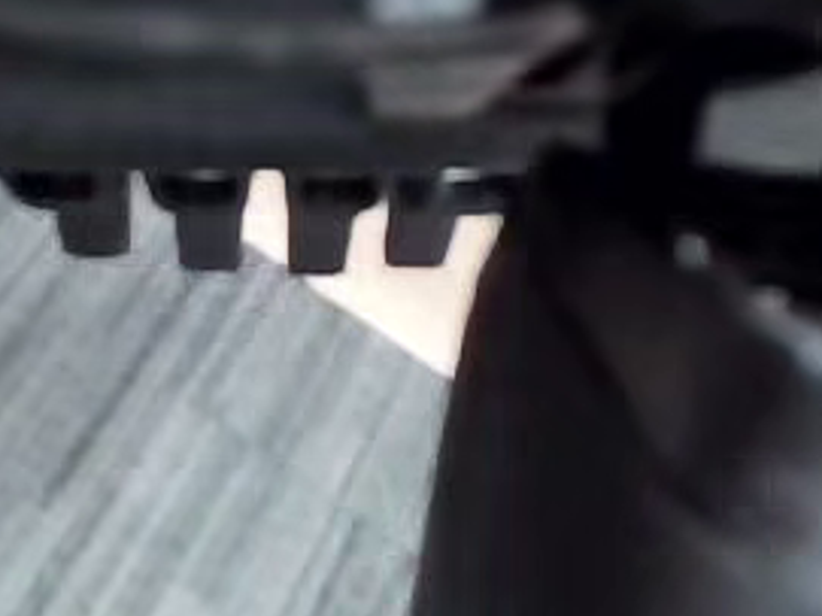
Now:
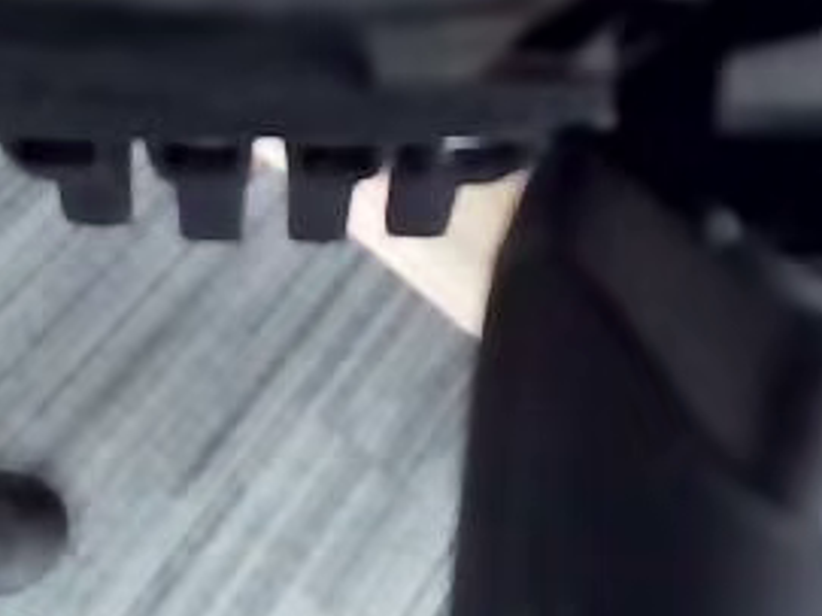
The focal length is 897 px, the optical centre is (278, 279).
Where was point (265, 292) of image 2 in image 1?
[121, 287]
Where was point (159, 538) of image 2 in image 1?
[29, 553]
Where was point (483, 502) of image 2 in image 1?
on the gripper
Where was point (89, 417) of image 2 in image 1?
out of view
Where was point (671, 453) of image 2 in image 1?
on the gripper
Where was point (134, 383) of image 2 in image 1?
out of view
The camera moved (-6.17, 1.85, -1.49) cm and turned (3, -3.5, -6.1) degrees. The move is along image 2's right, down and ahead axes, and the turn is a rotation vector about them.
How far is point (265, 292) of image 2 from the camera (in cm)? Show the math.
In image 1: (121, 287)
Lens distortion: small
Without the rotation = (121, 287) rotated by (-3, 3.5, 6.1) degrees = (174, 320)
Parallax in x = 174 - 265 = -91 px
Pixels from centre = 174 - 278 = -104 px
Depth = (focal length * move right - pixels from centre * move ahead) / parallax = (897 * (-6.17) - (-104) * (-1.49)) / (-91) = (-5534.49 - 154.96) / (-91) = -5689.45 / (-91) = 62.5 cm
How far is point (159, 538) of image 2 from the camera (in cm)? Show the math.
In image 1: (29, 553)
Lens distortion: small
Without the rotation = (29, 553) rotated by (-3, 3.5, 6.1) degrees = (53, 575)
Parallax in x = 53 - 159 = -106 px
Pixels from centre = 53 - 278 = -225 px
Depth = (focal length * move right - pixels from centre * move ahead) / parallax = (897 * (-6.17) - (-225) * (-1.49)) / (-106) = (-5534.49 - 335.25) / (-106) = -5869.74 / (-106) = 55.4 cm
